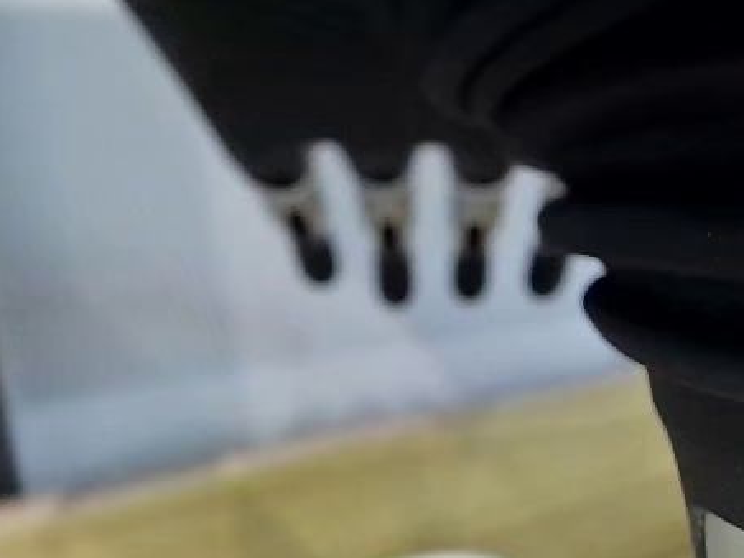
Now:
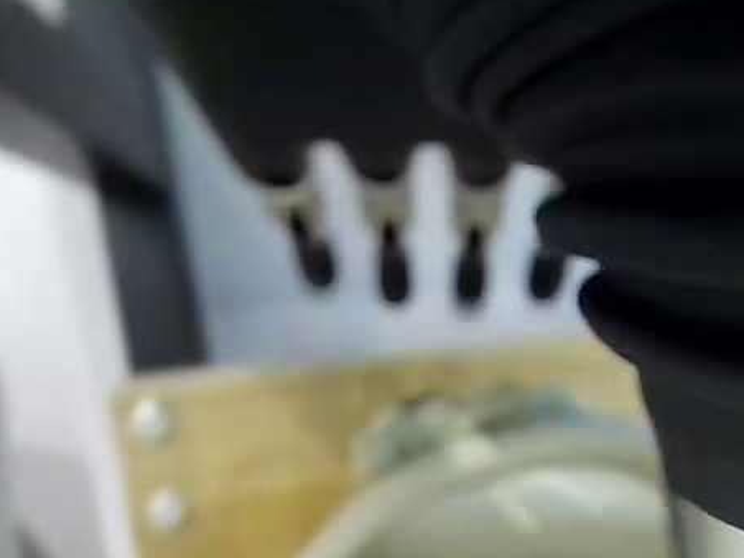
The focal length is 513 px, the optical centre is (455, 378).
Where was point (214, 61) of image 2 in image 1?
on the gripper
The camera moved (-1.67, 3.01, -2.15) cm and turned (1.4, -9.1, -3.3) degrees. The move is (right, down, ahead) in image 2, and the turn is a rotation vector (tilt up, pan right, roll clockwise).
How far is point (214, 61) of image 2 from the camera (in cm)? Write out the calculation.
Match in image 1: it moves with the camera, so can't triangulate
Estimated depth ≈ 7.7 cm
